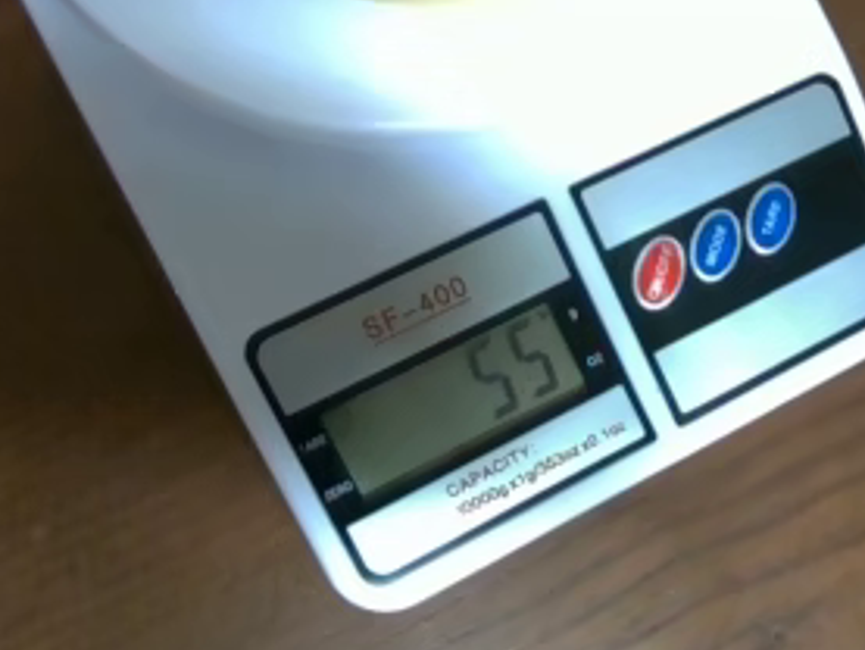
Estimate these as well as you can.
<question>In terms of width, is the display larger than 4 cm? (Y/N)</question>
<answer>N</answer>
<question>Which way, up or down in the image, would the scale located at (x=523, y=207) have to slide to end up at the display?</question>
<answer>Down</answer>
